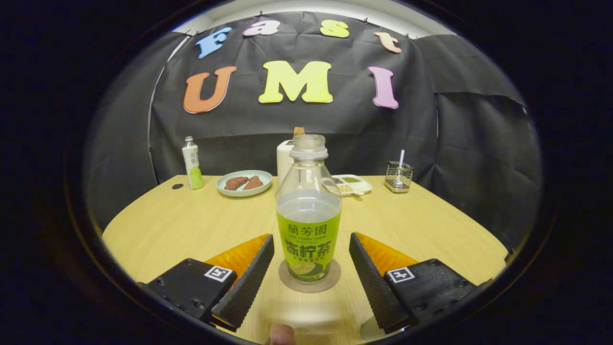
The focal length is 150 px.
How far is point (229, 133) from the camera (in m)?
0.62
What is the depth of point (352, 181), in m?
0.54
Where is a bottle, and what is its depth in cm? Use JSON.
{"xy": [309, 198], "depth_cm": 12.5}
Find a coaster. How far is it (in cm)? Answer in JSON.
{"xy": [328, 281], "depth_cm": 16.3}
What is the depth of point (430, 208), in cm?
34.8
